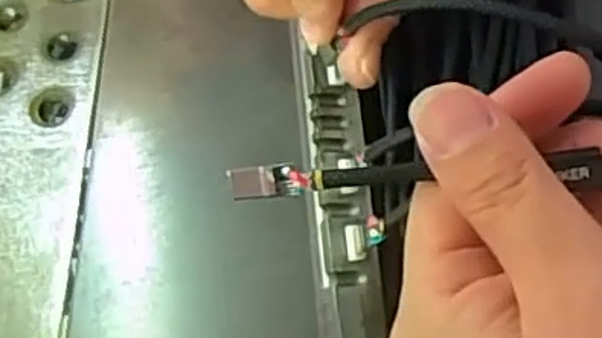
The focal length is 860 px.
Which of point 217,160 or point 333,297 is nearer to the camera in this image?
point 333,297

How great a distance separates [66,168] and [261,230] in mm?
71

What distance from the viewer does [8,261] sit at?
0.985 feet

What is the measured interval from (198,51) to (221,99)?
0.022m

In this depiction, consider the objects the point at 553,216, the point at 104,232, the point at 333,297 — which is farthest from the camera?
the point at 104,232

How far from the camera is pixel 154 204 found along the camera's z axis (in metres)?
0.301

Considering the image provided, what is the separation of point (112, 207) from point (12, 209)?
0.033 metres

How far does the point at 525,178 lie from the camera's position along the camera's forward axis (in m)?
0.173

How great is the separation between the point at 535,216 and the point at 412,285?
1.23 inches

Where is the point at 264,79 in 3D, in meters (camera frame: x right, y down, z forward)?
(-0.013, -0.032, 0.314)

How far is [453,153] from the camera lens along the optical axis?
0.181 meters

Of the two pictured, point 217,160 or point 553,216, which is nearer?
point 553,216

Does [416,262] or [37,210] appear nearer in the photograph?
[416,262]

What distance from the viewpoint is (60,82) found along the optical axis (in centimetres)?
31.8

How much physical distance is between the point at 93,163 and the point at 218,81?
0.052 meters

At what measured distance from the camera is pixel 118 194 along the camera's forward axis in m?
0.304

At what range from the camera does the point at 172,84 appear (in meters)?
0.316

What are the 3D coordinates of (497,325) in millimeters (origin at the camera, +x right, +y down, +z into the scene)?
(39, 31, 172)

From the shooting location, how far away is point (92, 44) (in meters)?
0.322

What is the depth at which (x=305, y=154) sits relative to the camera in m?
0.295

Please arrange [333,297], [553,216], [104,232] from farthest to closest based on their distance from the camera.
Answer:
1. [104,232]
2. [333,297]
3. [553,216]

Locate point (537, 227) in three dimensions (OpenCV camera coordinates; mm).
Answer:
(47, 12, 169)

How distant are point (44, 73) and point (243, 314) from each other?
0.373 feet
